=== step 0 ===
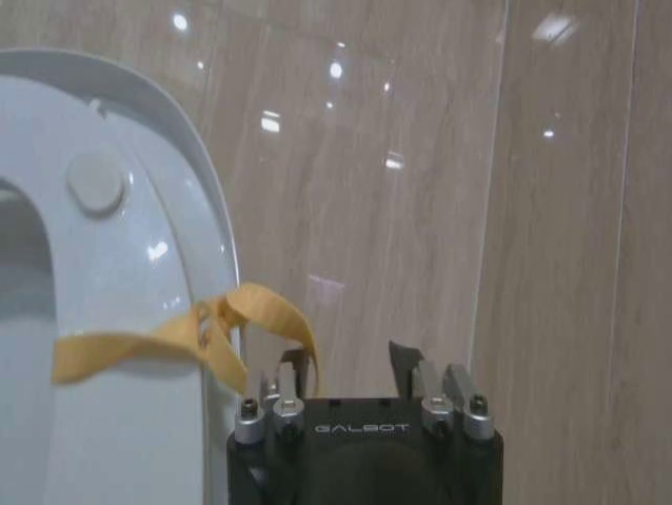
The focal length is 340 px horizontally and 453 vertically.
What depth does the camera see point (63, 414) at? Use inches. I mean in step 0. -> 6.7 inches.
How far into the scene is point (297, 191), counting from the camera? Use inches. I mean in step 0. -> 17.9 inches.
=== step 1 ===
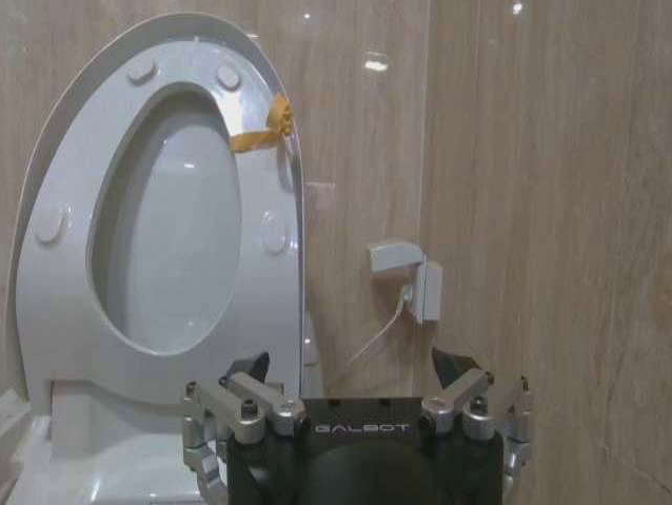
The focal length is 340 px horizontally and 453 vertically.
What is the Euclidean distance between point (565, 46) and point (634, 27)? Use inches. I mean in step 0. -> 4.1 inches.
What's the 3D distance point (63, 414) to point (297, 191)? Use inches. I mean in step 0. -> 12.7 inches.
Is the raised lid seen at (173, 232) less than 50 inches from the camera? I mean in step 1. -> Yes.
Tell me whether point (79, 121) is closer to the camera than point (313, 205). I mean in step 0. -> Yes.
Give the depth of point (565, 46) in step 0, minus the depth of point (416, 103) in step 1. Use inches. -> -13.1 inches.
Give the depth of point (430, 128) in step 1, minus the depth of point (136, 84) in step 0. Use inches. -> 19.2 inches.
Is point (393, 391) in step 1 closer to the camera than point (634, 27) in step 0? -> No.
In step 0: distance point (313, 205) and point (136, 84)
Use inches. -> 9.1 inches.
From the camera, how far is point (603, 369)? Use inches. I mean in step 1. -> 12.5 inches.
